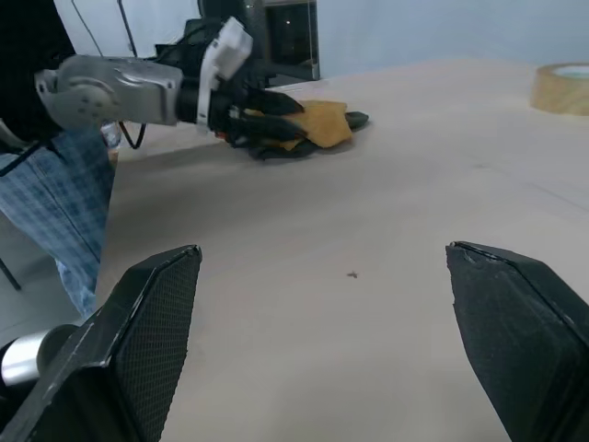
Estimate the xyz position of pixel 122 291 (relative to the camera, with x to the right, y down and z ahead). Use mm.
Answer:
(-33, 14, 70)

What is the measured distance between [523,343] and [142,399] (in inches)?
2.78

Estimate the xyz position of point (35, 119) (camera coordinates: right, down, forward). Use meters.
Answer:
(-0.257, -0.103, 0.359)

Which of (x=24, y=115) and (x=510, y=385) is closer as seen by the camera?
(x=510, y=385)

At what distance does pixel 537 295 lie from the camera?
0.067 meters

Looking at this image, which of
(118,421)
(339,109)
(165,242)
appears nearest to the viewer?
(118,421)

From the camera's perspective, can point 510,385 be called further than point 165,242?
No

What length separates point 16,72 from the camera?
344mm

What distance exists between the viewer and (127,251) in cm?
29.4

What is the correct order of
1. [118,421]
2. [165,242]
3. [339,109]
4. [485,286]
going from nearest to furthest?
[118,421], [485,286], [165,242], [339,109]

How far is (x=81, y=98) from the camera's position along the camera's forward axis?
1.147 feet

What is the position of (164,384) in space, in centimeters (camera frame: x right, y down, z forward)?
(-2.6, 3.3, 7.3)

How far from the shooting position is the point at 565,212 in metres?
0.274

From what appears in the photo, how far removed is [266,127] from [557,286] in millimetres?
351

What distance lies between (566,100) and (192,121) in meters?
0.461

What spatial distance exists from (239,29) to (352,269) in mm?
265

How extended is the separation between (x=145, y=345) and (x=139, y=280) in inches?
0.53

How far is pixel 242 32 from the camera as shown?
355 millimetres

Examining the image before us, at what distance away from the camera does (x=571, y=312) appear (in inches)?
2.42

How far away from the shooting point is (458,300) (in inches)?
3.67

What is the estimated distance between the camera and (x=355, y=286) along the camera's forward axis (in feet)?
0.741

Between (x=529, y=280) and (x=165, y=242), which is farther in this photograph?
(x=165, y=242)

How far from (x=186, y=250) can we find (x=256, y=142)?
1.068 feet
